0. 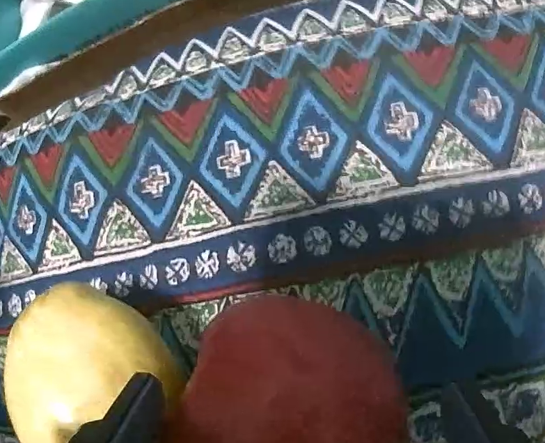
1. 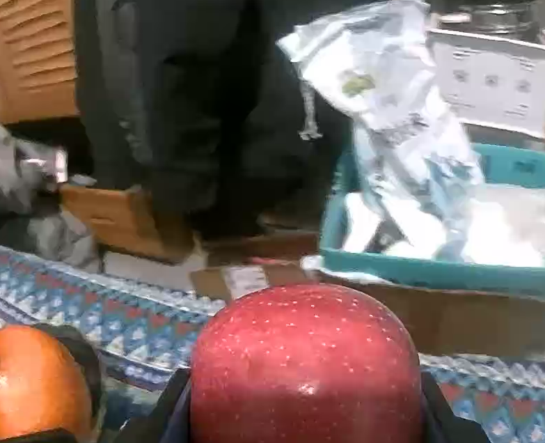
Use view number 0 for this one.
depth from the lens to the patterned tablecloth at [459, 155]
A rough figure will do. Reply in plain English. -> About 16 centimeters.
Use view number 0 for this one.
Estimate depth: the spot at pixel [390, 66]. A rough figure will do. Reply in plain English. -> About 17 centimeters.
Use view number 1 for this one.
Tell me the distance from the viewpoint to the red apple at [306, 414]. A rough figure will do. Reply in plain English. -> 8 centimeters from the camera.
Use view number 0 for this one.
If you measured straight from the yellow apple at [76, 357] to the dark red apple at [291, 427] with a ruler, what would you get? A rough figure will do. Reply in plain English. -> About 7 centimeters, straight-line.
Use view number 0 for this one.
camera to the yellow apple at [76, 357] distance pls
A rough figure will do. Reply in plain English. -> Roughly 11 centimeters from the viewpoint.
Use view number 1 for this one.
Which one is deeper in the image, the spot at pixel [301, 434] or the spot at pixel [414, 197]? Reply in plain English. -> That's the spot at pixel [414, 197].
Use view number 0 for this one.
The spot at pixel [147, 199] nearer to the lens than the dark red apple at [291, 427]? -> No
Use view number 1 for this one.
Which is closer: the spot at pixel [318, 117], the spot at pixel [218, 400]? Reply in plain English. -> The spot at pixel [218, 400], it seems.
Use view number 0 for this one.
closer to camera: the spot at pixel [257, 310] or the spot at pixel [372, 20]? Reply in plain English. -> That's the spot at pixel [257, 310].
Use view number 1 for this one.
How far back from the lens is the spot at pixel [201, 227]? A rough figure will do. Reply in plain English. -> That's 98 centimeters.
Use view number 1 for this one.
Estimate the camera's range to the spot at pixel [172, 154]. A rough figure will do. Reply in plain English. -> Close to 64 centimeters.
